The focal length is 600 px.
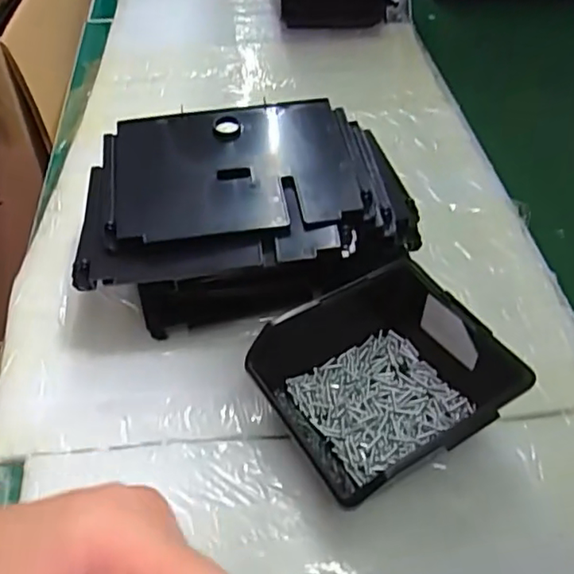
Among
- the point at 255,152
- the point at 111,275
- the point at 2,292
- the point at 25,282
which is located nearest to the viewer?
the point at 111,275

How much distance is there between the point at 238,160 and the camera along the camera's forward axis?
431 mm

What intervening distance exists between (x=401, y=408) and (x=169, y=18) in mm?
653

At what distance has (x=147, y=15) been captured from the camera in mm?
804

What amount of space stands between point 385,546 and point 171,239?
0.743 feet

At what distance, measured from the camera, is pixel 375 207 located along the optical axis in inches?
16.56

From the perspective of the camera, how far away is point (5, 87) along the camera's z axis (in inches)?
22.66

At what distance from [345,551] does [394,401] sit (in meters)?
0.10

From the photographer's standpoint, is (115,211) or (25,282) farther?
(25,282)

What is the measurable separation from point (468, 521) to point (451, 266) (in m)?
0.21

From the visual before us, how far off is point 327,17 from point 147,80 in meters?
0.25

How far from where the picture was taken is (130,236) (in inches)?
15.32

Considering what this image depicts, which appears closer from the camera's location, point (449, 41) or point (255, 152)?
point (255, 152)

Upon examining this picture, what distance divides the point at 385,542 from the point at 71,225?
0.38 metres

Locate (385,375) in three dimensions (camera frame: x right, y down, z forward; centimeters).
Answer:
(6.8, 6.1, 41.5)

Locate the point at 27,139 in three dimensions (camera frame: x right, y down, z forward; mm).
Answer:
(-266, -151, 618)

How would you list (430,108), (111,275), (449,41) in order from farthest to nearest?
1. (449,41)
2. (430,108)
3. (111,275)

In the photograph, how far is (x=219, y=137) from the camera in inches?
17.51

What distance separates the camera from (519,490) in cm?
36.8

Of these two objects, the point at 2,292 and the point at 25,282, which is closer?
the point at 25,282

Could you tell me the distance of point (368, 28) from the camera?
2.550 feet

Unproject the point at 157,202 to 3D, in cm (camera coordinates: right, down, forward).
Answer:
(-8.9, -5.8, 41.2)

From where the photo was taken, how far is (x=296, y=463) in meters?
0.38
